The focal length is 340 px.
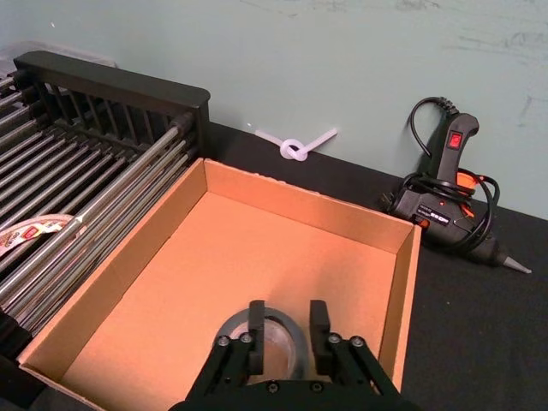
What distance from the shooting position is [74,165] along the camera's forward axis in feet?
1.144

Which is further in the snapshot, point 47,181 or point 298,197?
point 47,181

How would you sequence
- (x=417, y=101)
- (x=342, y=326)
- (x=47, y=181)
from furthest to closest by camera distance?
(x=47, y=181)
(x=417, y=101)
(x=342, y=326)

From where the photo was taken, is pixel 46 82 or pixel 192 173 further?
pixel 46 82

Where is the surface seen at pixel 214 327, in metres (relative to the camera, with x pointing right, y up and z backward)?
(-0.044, -0.084, -0.240)

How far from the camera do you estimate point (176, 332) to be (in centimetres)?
23.6

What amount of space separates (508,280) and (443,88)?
171 mm

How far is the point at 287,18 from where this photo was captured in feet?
0.993

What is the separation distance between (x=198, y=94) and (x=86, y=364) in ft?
0.736

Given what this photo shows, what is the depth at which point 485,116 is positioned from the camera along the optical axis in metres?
0.286

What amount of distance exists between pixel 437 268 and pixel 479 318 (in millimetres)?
48

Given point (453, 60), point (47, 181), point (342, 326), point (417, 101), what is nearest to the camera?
point (342, 326)

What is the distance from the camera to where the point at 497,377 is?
8.86 inches

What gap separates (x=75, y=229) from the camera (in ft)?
0.670

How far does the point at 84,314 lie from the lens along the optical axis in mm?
219

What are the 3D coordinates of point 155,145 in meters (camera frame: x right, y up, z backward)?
(-0.093, 0.050, -0.259)

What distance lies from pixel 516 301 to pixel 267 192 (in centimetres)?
22.1

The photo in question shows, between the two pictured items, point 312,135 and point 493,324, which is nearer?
point 493,324

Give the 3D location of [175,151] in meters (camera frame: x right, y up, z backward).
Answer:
(-0.085, 0.049, -0.282)

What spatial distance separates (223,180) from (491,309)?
0.247 metres

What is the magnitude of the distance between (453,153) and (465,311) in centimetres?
12.6

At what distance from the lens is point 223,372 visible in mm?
142

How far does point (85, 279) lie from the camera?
22.5 centimetres
